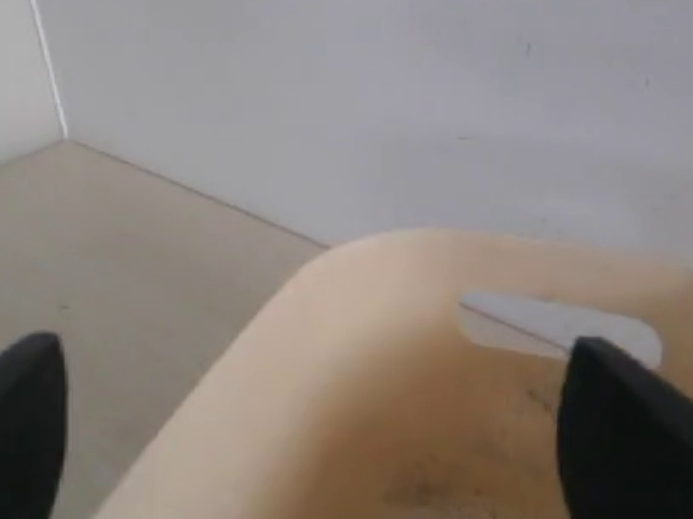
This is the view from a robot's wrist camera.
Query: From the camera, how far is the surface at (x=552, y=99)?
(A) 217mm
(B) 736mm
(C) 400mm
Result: C
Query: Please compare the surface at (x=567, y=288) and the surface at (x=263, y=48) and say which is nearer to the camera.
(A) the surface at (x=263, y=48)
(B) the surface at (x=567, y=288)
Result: B
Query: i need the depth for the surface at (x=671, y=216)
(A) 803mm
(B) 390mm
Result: B
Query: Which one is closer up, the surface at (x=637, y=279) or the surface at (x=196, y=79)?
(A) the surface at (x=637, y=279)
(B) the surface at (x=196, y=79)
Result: A
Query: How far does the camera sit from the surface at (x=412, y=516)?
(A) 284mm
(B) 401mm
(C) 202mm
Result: B
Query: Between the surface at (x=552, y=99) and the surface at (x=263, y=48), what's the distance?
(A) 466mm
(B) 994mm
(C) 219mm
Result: C
